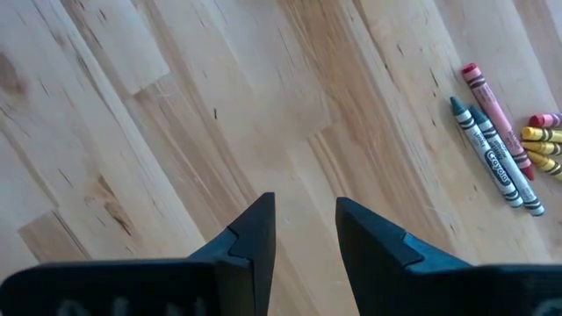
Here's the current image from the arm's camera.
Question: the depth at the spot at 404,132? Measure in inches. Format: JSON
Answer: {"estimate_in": 7.9}

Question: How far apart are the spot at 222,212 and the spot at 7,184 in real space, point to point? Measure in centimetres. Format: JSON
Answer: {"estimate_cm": 17.1}

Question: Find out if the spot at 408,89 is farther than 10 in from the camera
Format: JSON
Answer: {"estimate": false}

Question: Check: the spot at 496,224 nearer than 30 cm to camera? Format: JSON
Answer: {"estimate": true}

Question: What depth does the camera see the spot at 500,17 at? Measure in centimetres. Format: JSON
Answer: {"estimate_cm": 18.6}

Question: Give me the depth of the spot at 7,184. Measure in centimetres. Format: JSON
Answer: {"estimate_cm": 22.0}

